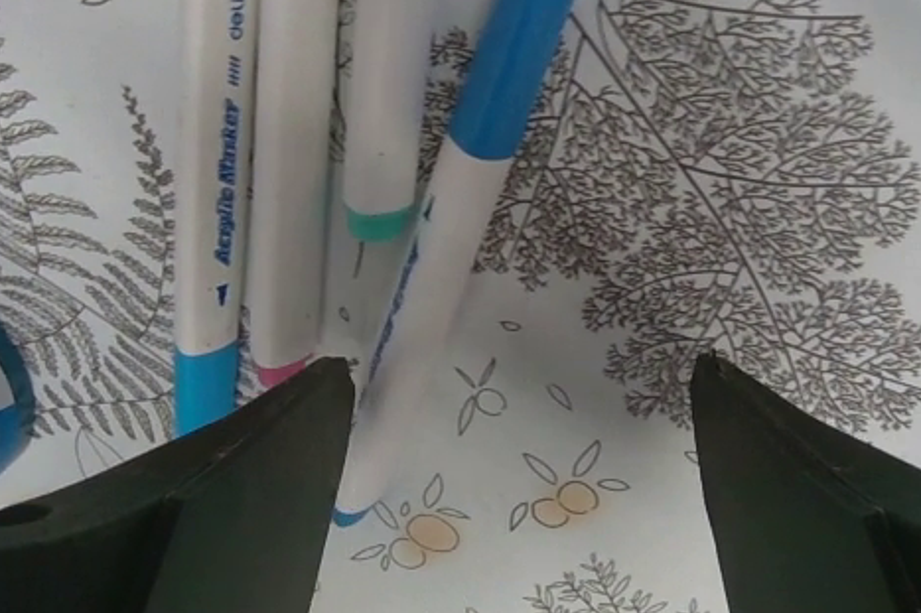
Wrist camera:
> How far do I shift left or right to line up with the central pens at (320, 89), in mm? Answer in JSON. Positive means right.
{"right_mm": -35}
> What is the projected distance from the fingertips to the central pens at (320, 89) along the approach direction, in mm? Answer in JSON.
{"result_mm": 29}
